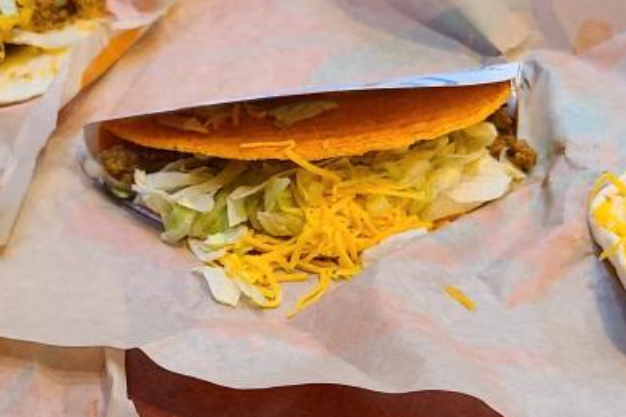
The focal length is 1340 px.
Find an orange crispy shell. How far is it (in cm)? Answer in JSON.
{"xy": [330, 124], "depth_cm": 46.7}
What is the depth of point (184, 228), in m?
0.462
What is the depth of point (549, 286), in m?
0.436
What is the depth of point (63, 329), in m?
0.425
